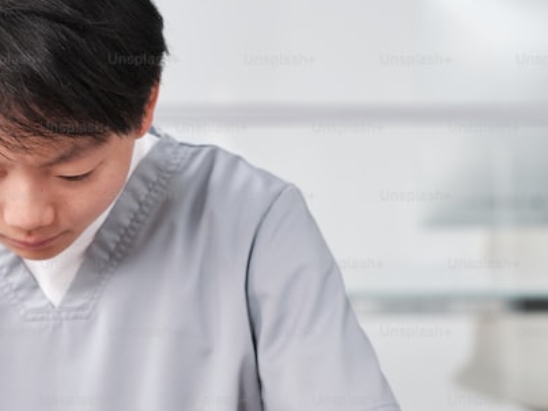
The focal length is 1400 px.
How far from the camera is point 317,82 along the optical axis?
3095mm

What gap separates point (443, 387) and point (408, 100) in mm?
629

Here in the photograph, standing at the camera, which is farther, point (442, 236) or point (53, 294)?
point (442, 236)

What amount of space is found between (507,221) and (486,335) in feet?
0.83

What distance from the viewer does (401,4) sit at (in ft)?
10.3

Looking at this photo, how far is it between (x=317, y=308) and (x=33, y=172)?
1.40 ft

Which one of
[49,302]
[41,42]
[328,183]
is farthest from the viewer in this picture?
[328,183]

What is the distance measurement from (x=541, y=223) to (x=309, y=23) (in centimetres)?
67

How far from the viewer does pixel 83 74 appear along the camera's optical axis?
137cm

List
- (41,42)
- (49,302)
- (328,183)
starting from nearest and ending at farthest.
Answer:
(41,42) < (49,302) < (328,183)

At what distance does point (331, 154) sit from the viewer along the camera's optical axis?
308 centimetres

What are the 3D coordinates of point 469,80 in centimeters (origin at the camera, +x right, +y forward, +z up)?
(42, 313, 27)

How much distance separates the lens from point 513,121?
123 inches

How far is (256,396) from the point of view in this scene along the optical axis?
171 cm

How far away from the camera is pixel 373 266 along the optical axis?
10.1 feet

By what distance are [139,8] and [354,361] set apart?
48 centimetres

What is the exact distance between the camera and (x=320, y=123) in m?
3.08

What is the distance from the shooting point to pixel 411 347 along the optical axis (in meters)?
3.08

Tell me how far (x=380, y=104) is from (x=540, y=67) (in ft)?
1.21

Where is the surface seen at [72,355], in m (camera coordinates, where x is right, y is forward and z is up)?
(-0.24, 1.66, -0.18)

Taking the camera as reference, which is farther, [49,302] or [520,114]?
[520,114]

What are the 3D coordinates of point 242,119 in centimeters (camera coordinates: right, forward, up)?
(-7, 306, 19)

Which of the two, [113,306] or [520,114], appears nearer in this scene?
[113,306]
